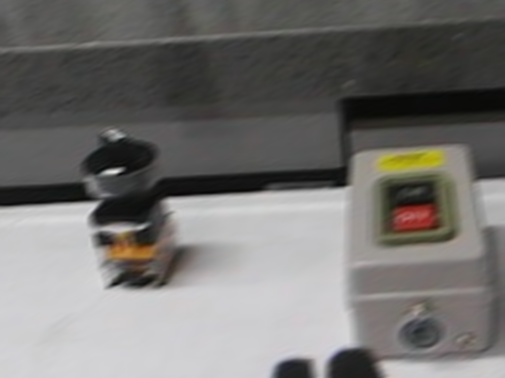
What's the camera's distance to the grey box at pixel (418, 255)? Roughly 0.371 meters.
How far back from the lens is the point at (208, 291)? Roughly 0.461 meters.
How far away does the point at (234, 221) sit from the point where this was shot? Roughly 0.517 meters.
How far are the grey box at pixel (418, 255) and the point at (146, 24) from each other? Roughly 0.231 meters.
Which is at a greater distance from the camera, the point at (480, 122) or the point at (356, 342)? The point at (480, 122).
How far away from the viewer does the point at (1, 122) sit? Roughly 0.548 meters.
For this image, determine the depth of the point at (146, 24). Roughly 0.527 meters.
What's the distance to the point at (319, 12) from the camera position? Roughly 0.505 meters.
